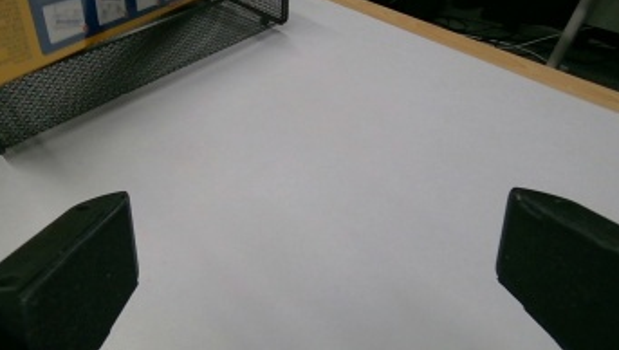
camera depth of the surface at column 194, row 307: 21cm
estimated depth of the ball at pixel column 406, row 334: no ball in view
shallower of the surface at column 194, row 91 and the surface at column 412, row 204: the surface at column 412, row 204
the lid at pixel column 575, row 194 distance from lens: can't see any lid
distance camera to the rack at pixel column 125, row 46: 31cm
